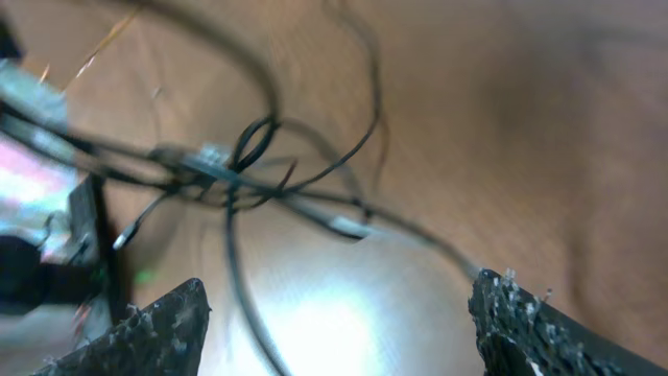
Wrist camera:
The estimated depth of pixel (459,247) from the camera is 12.3 in.
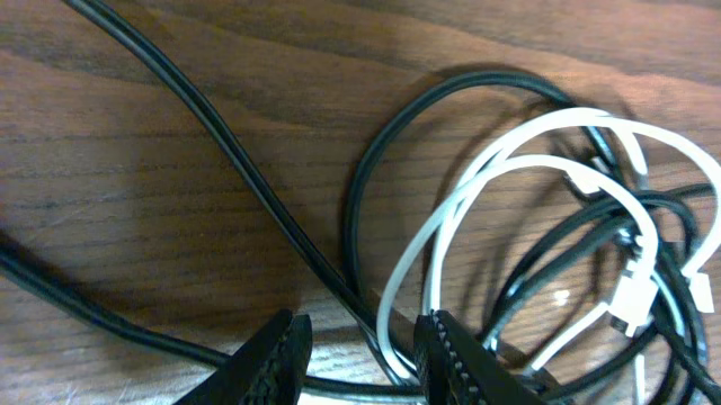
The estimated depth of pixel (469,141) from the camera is 4.7 in.
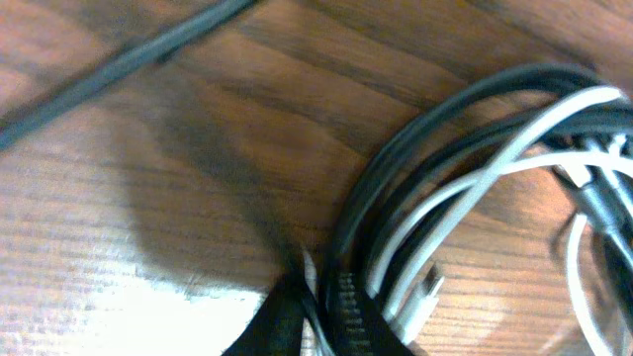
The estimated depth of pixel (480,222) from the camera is 4.2 in.
